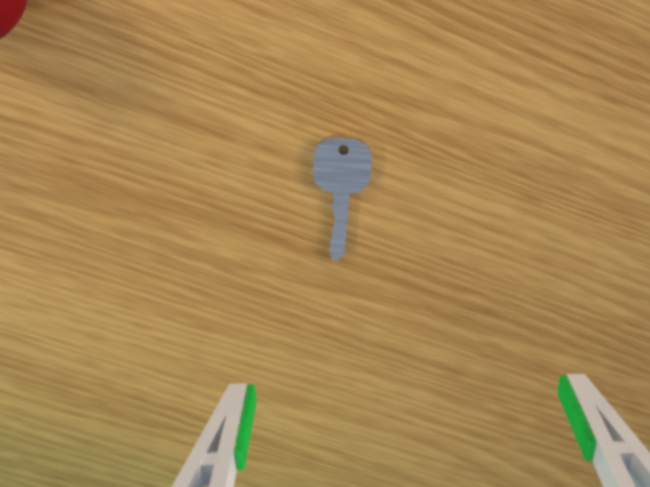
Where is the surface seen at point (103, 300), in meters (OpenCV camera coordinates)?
(-0.094, 0.024, 0.282)

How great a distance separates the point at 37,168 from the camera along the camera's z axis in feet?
0.837

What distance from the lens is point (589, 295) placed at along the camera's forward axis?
26.8cm

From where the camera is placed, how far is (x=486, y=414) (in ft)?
0.984

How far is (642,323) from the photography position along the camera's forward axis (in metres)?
0.273

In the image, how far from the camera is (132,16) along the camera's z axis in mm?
226

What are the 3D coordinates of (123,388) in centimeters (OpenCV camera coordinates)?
(-9.1, 6.6, 30.4)

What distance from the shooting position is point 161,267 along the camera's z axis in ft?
0.895

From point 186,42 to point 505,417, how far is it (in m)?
0.213

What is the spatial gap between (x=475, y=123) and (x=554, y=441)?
0.163 metres

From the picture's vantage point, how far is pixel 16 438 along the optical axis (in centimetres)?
32.2

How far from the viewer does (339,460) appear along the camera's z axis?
318 mm
